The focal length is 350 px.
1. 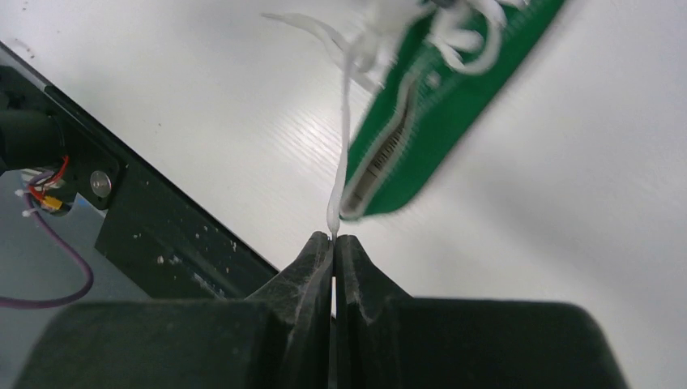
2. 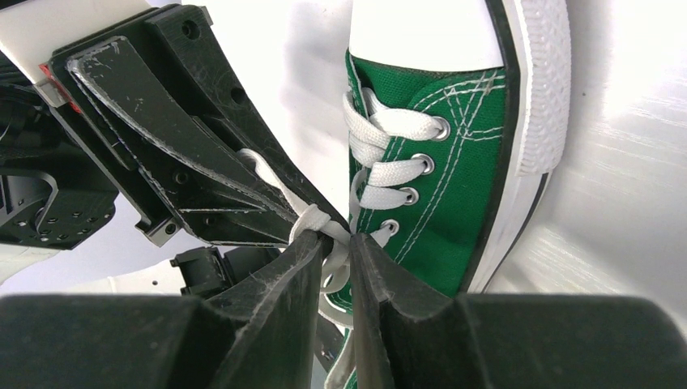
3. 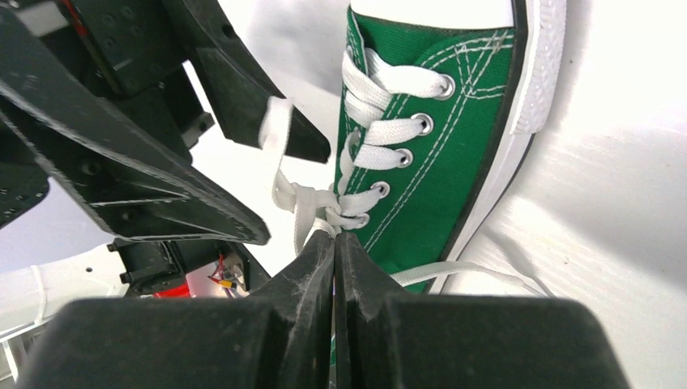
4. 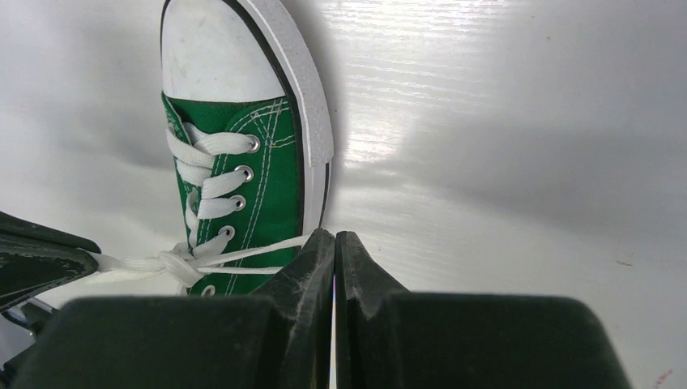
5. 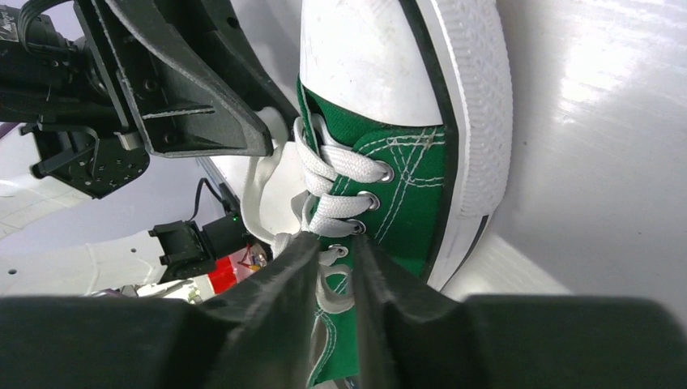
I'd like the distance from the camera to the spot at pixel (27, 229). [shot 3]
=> 63.3 centimeters.
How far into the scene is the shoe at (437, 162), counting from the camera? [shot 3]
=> 14.8 centimeters.
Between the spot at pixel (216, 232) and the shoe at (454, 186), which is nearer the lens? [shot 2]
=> The shoe at (454, 186).
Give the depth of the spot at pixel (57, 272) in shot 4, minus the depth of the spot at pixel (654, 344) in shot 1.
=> -7.0 centimeters.
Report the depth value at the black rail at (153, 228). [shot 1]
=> 38.2 centimeters.
